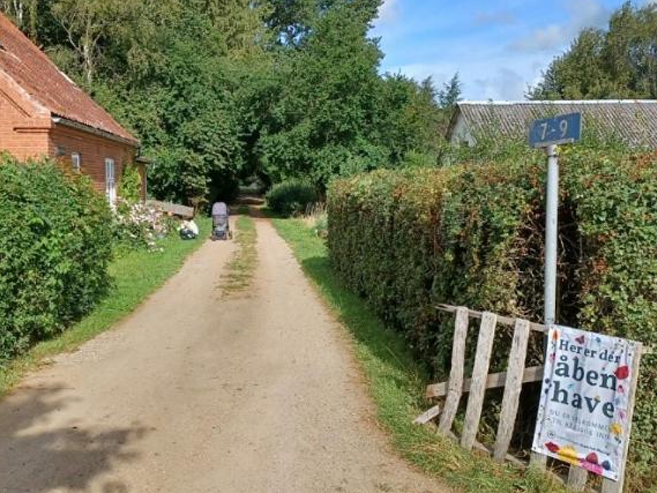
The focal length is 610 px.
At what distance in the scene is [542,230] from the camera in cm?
461

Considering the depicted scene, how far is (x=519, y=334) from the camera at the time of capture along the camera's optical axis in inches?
171

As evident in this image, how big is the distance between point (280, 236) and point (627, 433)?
20.4 meters

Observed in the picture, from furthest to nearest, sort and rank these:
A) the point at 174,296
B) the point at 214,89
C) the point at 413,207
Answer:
the point at 214,89, the point at 174,296, the point at 413,207

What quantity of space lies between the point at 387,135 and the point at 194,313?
22.9 m

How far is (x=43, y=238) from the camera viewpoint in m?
7.15

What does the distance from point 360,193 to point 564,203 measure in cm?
640

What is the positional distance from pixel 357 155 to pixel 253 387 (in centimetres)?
2444

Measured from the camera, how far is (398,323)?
26.9ft

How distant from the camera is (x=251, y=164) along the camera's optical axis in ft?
121

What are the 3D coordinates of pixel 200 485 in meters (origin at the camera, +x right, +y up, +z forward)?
(-0.87, -1.62, 4.10)

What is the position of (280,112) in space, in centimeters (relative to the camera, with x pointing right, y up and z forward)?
(-248, 677, 3094)

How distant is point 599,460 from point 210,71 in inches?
1232

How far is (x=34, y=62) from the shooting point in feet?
60.4

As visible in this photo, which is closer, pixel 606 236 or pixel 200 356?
pixel 606 236

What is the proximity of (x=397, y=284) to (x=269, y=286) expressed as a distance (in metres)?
5.05

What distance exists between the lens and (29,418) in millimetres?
5168

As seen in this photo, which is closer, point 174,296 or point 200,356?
point 200,356

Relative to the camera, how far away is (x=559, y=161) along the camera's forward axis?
444 centimetres

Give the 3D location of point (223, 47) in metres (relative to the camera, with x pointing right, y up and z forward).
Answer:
(-6.47, 12.18, 37.30)

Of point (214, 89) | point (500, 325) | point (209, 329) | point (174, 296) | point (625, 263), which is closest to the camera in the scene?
point (625, 263)

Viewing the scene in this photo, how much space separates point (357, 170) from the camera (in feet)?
95.4

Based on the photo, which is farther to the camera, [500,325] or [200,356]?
[200,356]
